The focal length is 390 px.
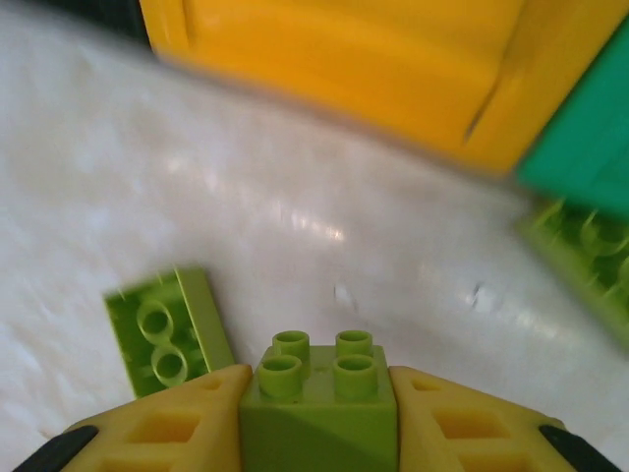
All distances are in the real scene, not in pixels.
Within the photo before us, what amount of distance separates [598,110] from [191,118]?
13.7cm

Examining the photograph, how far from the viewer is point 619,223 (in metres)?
0.113

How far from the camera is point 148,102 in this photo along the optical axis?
0.161m

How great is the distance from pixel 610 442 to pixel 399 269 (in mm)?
93

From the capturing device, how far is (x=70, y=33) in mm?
167

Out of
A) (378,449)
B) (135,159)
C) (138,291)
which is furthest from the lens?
(135,159)

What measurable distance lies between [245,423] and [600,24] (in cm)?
10.6

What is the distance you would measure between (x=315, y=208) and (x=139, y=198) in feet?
0.247

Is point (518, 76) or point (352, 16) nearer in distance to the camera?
point (518, 76)

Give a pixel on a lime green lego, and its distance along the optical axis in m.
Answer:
(320, 414), 0.076 m

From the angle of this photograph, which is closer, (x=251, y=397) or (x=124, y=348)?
(x=251, y=397)

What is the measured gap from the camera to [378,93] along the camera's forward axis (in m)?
0.109

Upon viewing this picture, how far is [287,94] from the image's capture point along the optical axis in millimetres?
120

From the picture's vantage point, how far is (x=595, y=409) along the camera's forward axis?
0.438 feet

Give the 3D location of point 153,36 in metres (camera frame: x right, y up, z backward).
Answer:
(-0.050, 0.064, -0.120)

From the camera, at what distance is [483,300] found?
140mm

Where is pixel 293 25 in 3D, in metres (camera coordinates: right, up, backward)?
(-0.006, 0.059, -0.106)

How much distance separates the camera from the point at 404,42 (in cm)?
10.1
